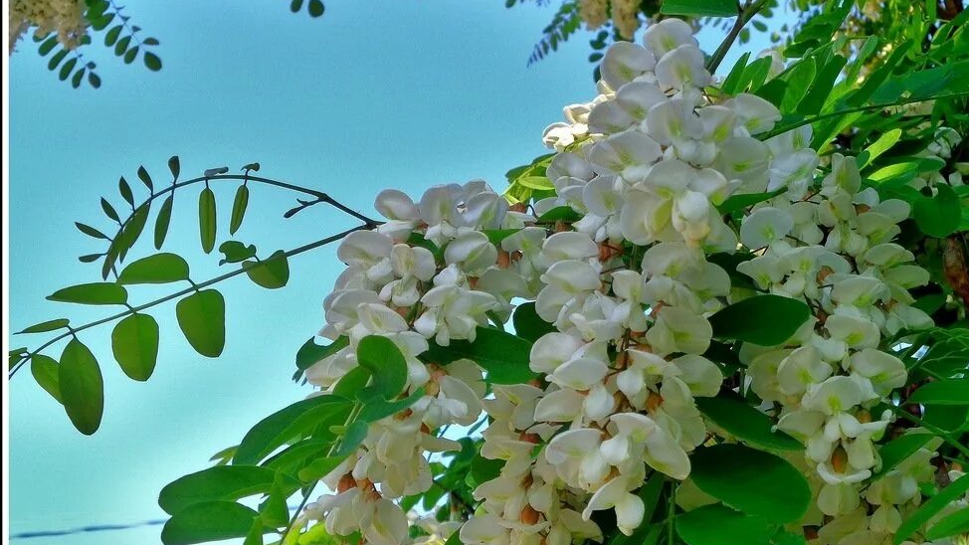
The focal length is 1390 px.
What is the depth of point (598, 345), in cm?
44.1
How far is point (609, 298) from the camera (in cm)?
45.3
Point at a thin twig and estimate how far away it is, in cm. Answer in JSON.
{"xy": [173, 296], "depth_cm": 53.2}
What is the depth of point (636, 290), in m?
0.446
